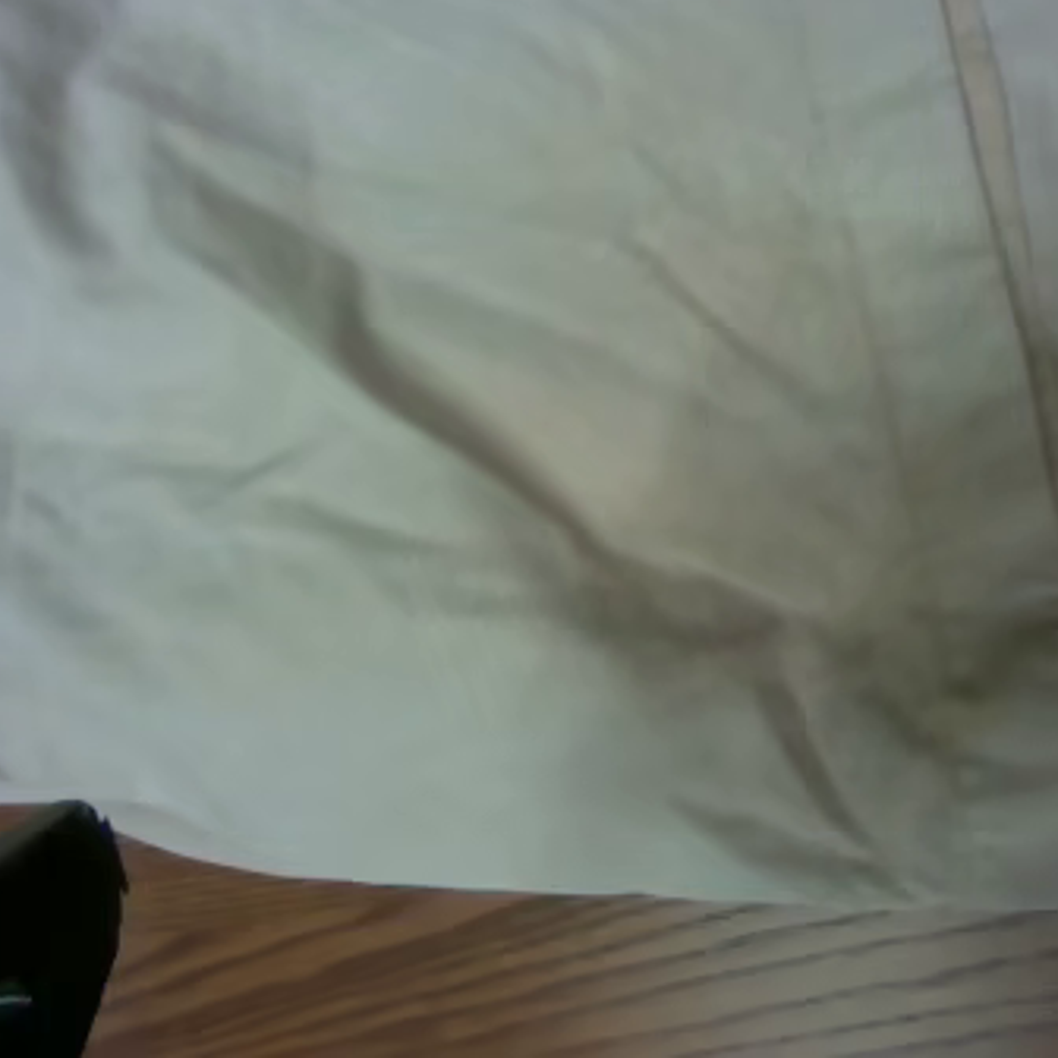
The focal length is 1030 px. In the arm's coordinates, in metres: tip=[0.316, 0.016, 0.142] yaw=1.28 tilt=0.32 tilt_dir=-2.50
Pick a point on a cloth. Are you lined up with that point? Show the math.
Cloth: at (385, 366)
Where the gripper would land: (767, 486)
Offset right in the picture ≈ -0.098 m
Offset up in the picture ≈ 0.025 m
Picture right, in the arm's axes = (cos(yaw), sin(yaw)) = (cos(1.28), sin(1.28)) = (0.287, 0.958)
Picture up, in the arm's axes = (-sin(yaw), cos(yaw)) = (-0.958, 0.287)
Move = offset right × picture right + offset up × picture up = -0.098 × (0.287, 0.958) + 0.025 × (-0.958, 0.287) = (-0.052, -0.087) m
Goal = tip + move = (0.316, 0.016) + (-0.052, -0.087) = (0.264, -0.071) m
Length of the move = √((-0.052)² + (-0.087)²) = 0.101 m
Lined up (within 0.02 m)? 0.101 ≥ 0.02, so no
